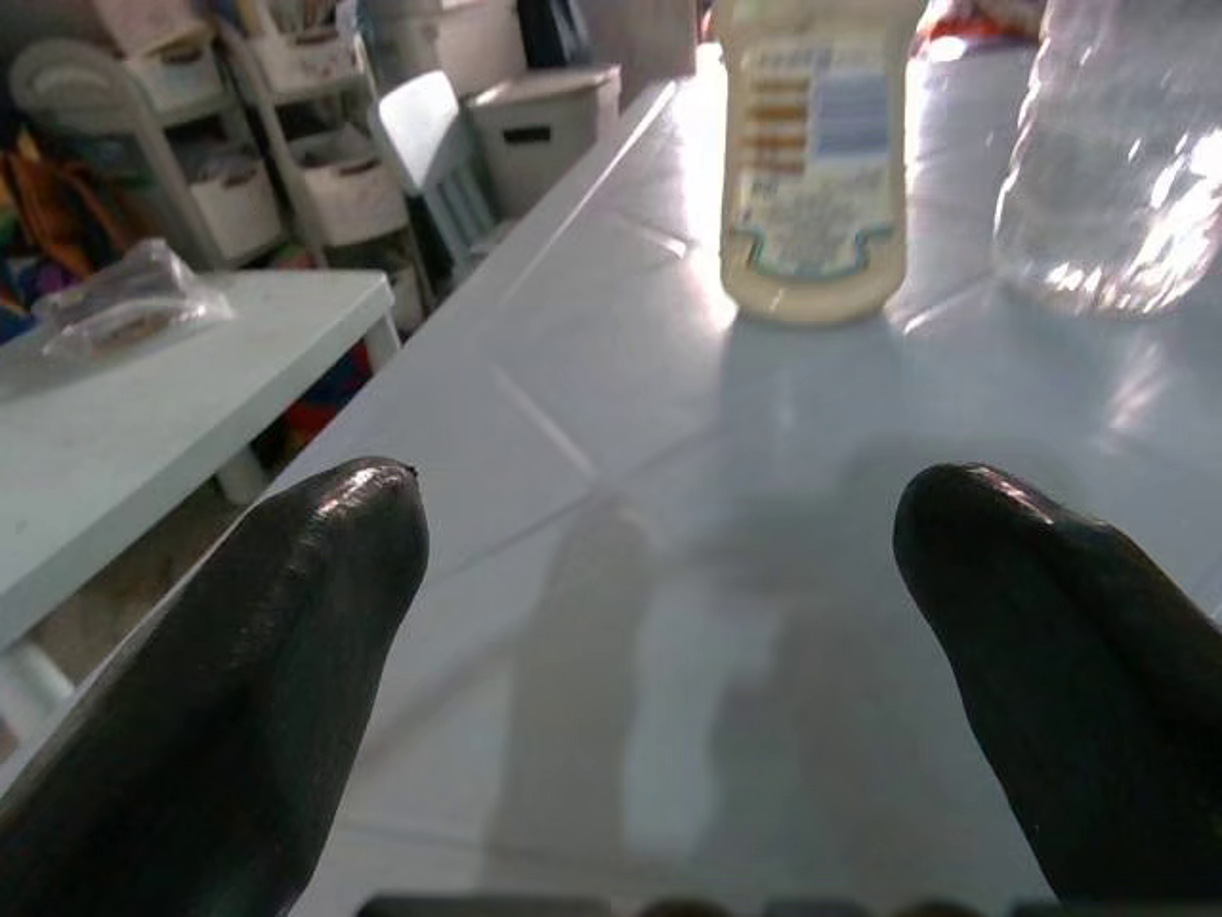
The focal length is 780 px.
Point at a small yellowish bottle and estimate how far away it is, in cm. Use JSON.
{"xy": [814, 155], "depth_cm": 22.3}
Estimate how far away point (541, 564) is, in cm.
17.5
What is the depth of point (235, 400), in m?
0.85
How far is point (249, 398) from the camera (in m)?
0.85
